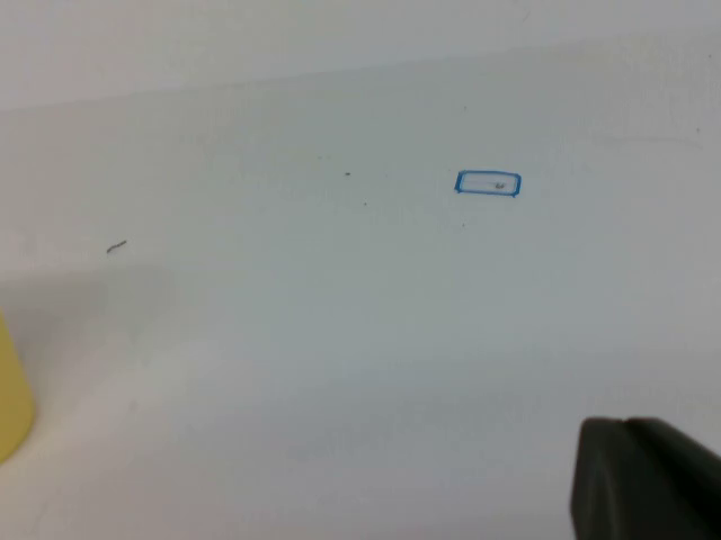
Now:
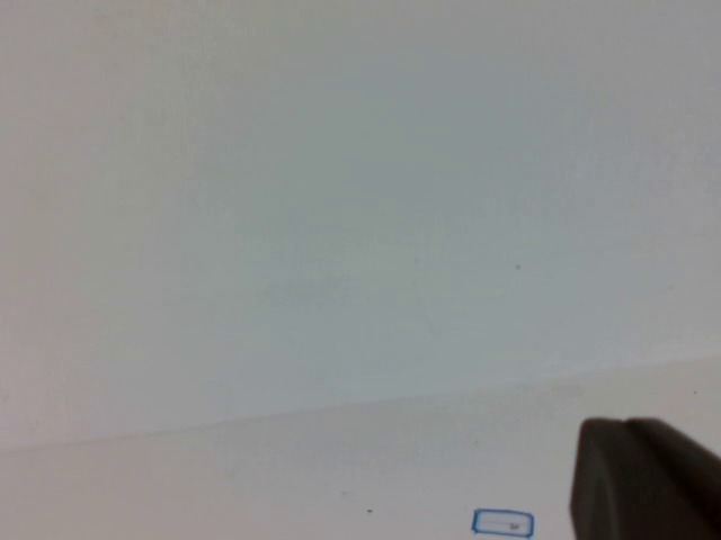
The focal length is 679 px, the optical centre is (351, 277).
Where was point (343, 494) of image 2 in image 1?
[320, 159]
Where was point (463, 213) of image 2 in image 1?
out of view
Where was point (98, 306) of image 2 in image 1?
out of view
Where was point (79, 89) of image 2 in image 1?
out of view
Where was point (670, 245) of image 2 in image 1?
out of view
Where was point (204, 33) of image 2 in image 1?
out of view
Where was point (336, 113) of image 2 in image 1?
out of view
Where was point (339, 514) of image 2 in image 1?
[316, 177]
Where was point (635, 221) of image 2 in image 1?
out of view
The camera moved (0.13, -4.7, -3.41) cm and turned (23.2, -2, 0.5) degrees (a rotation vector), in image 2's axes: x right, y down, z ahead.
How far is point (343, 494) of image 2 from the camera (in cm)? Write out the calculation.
Match in image 1: (320, 159)
Lens distortion: small
Corrected for the turn = (320, 159) rotated by (-23.2, 2, -0.5) degrees = (344, 438)
Parallax in y = 438 - 494 = -56 px
Pixels from centre = 438 - 277 = 161 px
Depth = (focal length · move down - pixels from centre · move ahead) / parallax = (679 · (-4.7) - 161 · (-3.41)) / (-56) = (-3191.3 - (-549.01)) / (-56) = -2642.29 / (-56) = 47.2 cm
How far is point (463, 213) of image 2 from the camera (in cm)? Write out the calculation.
Match in image 1: out of view, so can't triangulate
Depth by eye ≈ 54.7 cm
